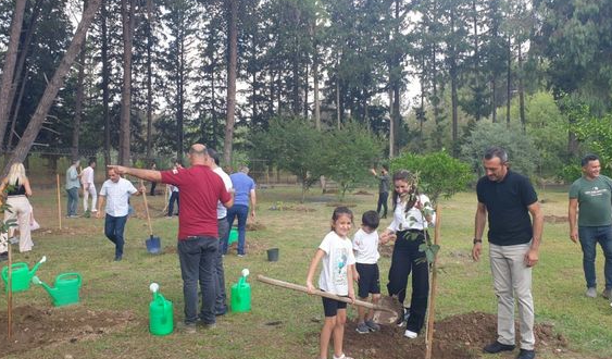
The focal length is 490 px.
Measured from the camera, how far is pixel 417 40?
39.3 metres

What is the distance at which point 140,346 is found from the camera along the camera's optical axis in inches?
186

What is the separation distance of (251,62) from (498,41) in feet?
68.3

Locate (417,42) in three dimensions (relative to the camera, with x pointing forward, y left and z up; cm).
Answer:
(3974, -901, 1097)

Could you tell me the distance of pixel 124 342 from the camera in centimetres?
483

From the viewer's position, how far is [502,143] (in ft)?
103

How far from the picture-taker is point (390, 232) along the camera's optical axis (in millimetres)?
5207

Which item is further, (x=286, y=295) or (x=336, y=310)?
(x=286, y=295)

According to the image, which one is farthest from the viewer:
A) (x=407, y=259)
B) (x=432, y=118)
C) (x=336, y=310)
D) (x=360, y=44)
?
(x=432, y=118)

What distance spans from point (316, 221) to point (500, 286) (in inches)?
428

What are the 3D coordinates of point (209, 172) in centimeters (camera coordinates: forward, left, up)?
(529, 104, 8)

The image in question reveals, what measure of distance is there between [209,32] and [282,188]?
651 inches

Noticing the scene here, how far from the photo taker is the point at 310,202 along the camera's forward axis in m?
22.8

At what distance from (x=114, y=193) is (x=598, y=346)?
23.6 feet

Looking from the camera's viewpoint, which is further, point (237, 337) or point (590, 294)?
point (590, 294)

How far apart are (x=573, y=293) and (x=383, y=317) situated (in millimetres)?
3199

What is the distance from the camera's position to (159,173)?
15.9ft

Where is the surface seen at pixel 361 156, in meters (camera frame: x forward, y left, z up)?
(22.35, -2.52, 1.06)

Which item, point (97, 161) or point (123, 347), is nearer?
point (123, 347)

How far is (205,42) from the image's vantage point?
42.0 metres

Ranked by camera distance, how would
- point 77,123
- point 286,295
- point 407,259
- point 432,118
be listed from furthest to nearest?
1. point 432,118
2. point 77,123
3. point 286,295
4. point 407,259

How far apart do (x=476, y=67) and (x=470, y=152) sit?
1141cm

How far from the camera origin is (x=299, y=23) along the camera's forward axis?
33021 mm
